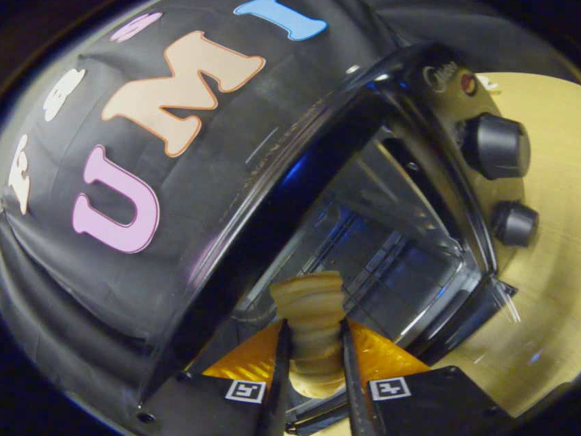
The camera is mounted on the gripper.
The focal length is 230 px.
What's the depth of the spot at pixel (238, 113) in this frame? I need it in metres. Looks like 0.499 metres.
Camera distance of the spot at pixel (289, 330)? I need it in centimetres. 11.6 centimetres.
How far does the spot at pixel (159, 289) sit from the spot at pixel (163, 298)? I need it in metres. Roughly 0.045 metres in a straight line.
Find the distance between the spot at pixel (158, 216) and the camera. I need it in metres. Somewhere near 0.547 metres.
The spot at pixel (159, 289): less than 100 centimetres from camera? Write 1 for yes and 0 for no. 1
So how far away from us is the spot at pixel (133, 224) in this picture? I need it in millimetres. Approximately 534 millimetres.
